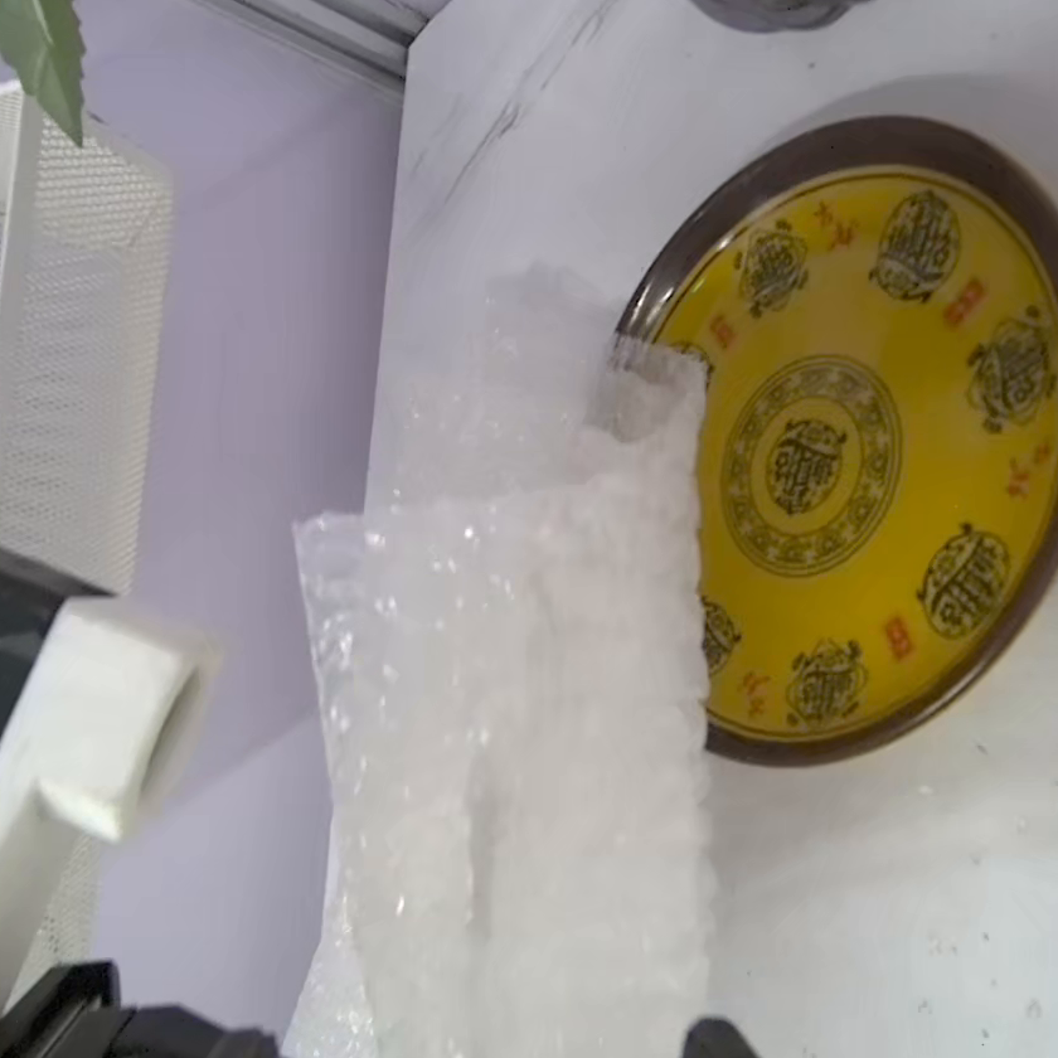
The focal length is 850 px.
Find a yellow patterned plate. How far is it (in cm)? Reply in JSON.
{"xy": [867, 286], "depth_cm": 23.3}
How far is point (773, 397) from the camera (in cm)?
25.6
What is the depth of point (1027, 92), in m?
0.196
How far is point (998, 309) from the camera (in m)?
0.201
